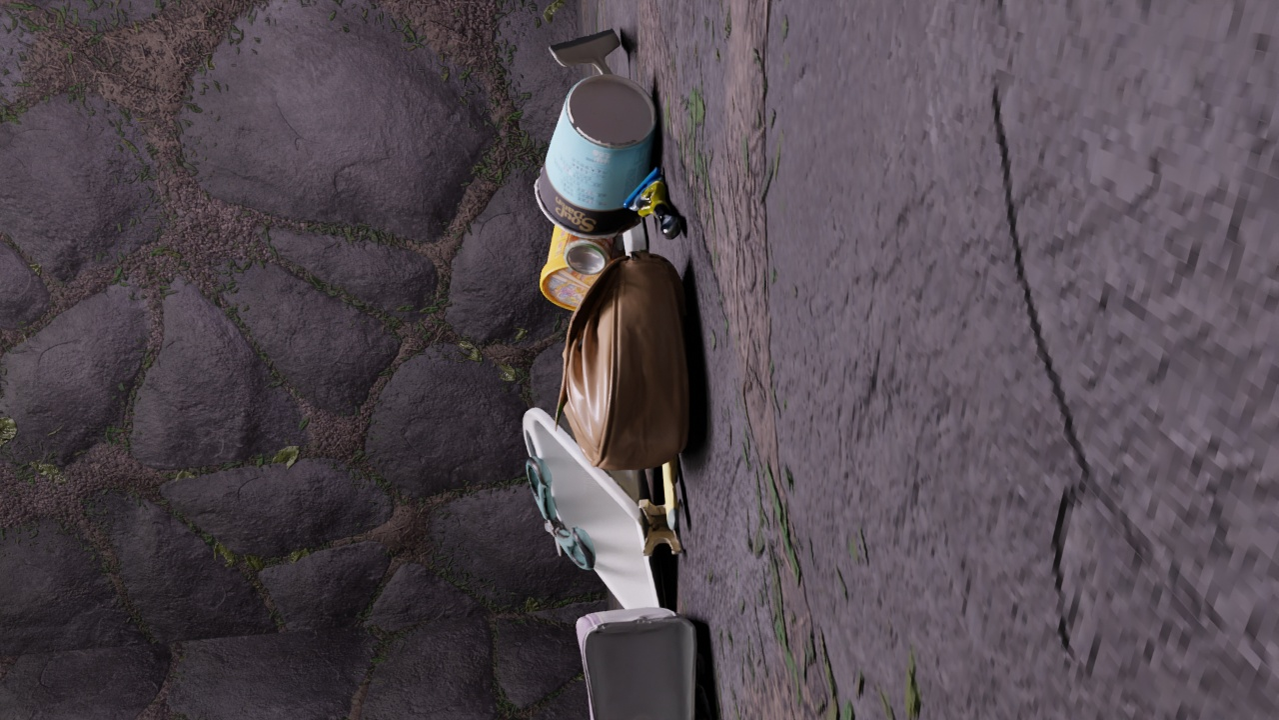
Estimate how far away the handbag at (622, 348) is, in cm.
69.9
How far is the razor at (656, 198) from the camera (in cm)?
70.8
